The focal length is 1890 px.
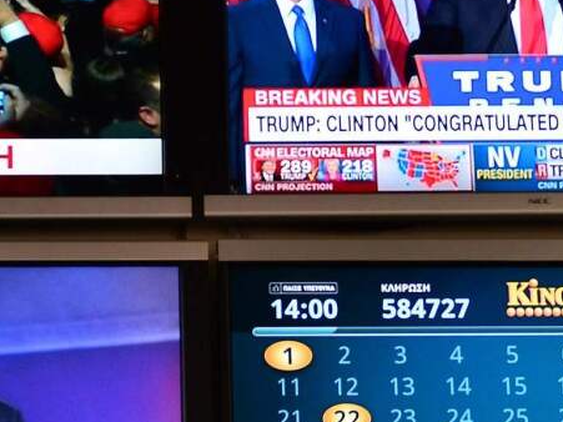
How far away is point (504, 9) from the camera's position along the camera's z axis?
4.98 metres

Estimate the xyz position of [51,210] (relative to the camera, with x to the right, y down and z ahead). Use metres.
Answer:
(-0.58, 0.00, 4.74)

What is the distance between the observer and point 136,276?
4741mm

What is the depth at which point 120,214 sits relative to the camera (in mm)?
4765

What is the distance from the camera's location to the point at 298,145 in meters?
4.85

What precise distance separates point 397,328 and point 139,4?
1.08 m

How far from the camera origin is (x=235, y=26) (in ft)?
16.2

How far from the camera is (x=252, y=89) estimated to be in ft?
16.0

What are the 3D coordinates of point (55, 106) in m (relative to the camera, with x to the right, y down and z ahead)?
(-0.58, -0.27, 4.82)

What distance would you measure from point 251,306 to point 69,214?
1.68 ft

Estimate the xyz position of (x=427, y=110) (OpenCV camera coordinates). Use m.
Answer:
(0.37, -0.26, 4.89)

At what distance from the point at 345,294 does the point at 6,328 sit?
2.79ft

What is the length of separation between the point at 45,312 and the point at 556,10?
5.07 feet

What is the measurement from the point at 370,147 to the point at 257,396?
0.70 metres

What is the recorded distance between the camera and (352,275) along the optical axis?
188 inches

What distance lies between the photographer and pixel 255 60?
4897 mm

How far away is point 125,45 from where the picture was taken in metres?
4.89

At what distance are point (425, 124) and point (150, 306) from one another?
0.85 metres
